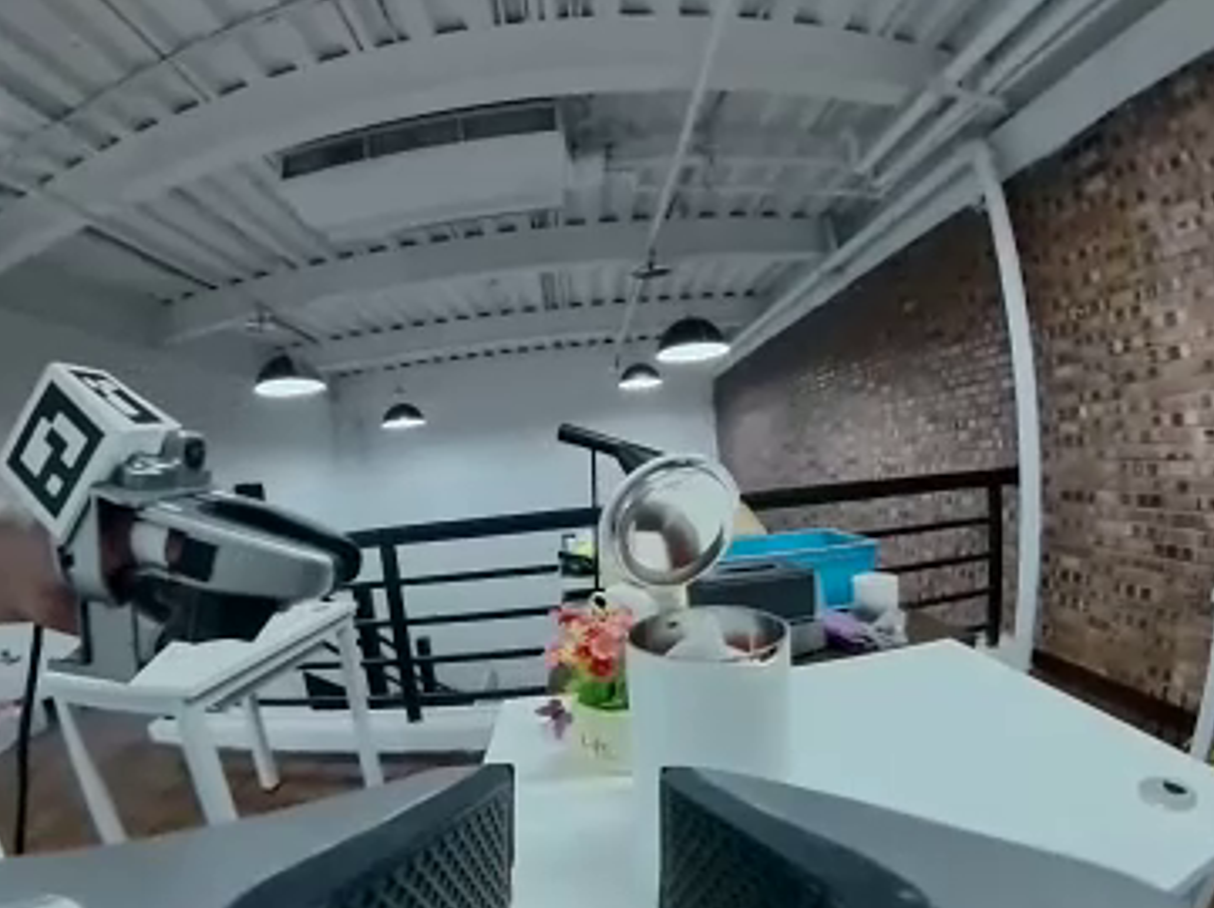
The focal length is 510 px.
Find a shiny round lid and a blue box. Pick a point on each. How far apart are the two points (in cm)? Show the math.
Shiny round lid: pixel (674, 512), depth ≈ 43.9 cm
Blue box: pixel (835, 556), depth ≈ 106.8 cm
Difference in the image plane ≈ 50.4 cm
Depth difference = 106.8 - 43.9 = 62.9 cm
Straight-line distance = √(difference in the image plane² + depth difference²) = √(50.4² + 62.9²) = 80.6 cm
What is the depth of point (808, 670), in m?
0.79
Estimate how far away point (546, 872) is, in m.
0.42
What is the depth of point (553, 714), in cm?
58.1
